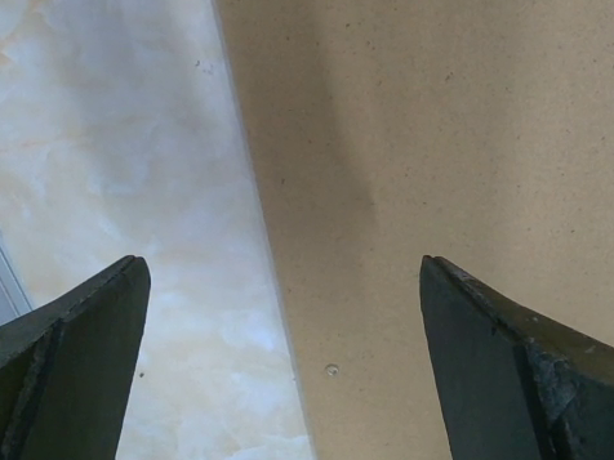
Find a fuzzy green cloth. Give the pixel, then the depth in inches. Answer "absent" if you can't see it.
absent
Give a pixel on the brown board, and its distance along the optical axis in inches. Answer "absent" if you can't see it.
[552, 110], 6.3 in
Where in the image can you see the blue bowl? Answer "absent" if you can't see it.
absent
